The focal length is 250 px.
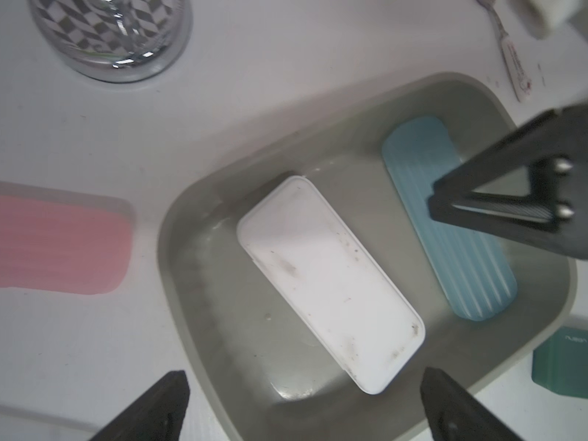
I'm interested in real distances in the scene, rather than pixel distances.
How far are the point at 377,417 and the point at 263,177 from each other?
23.1 centimetres

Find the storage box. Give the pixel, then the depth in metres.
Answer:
(185,275), 0.220 metres

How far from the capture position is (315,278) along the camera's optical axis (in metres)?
0.249

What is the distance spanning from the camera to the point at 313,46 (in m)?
0.309

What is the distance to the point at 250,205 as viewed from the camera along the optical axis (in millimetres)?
264

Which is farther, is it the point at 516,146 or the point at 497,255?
the point at 497,255

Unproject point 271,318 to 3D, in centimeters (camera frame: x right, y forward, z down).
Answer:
(-2.5, 25.5, 9.6)

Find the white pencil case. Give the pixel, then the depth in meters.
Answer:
[331, 282], 0.251 meters

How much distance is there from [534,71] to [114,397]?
62.5 cm

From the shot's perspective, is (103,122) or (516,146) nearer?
(516,146)

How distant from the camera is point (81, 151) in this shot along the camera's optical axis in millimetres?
243

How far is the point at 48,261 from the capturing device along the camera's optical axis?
0.732 feet

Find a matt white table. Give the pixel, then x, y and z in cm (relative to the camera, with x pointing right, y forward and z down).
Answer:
(32,362), at (-24.4, 21.1, 12.4)

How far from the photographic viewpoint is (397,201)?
11.81 inches

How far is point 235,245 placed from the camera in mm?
257

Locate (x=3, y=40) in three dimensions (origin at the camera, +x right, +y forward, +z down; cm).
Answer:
(-30.8, 24.3, -17.9)

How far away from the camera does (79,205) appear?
0.770ft

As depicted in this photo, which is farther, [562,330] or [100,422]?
[562,330]

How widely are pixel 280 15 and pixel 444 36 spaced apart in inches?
8.67

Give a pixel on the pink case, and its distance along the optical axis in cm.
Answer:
[21, 236], 22.2 cm

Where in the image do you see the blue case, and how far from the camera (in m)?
[468,282], 0.273 m

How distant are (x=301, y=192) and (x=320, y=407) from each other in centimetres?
19.9
